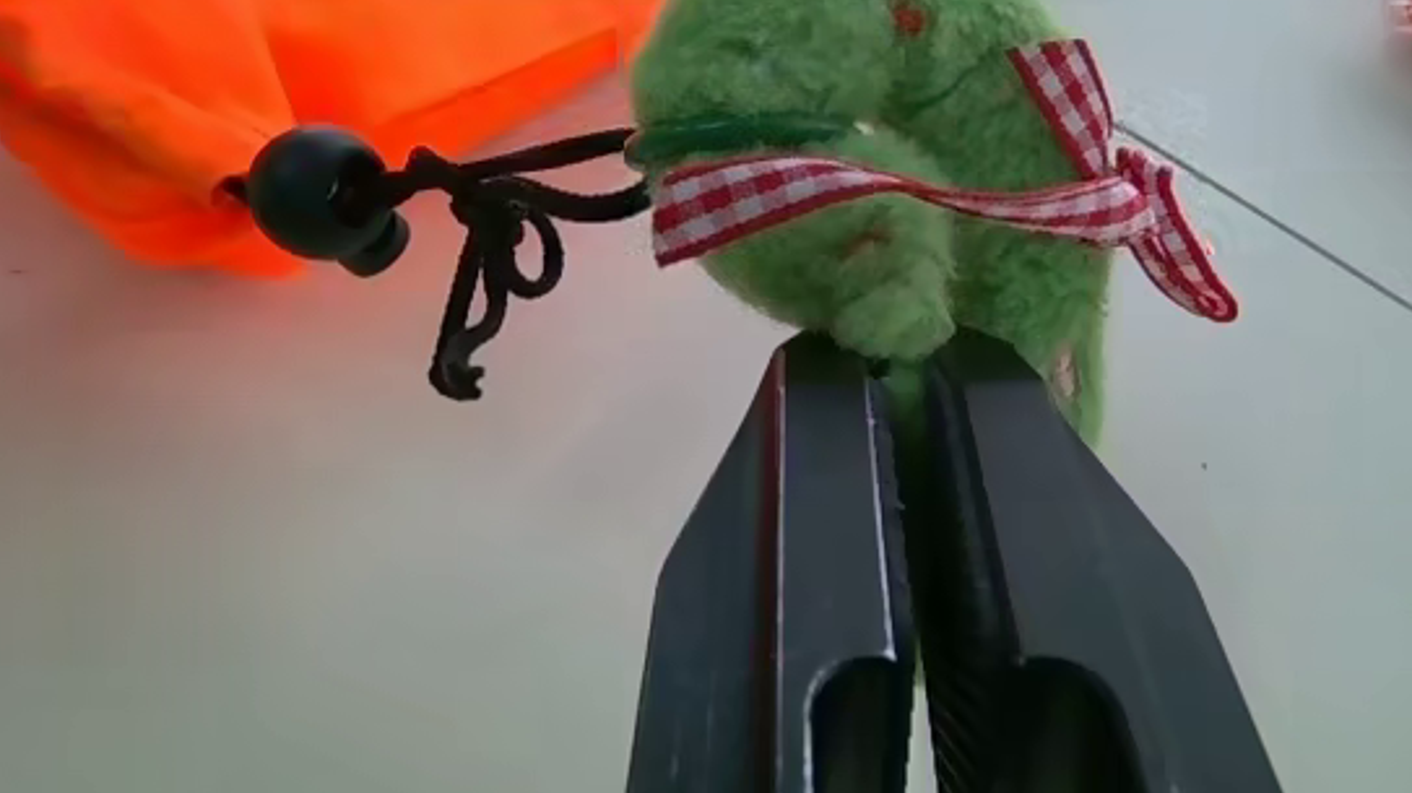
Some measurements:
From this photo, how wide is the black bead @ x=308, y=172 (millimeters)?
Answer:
21 millimeters
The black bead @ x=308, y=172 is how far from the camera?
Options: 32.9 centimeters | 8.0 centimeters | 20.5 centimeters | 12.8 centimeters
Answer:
12.8 centimeters
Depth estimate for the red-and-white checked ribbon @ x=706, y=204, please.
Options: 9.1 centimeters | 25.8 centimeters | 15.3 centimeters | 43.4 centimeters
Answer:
9.1 centimeters
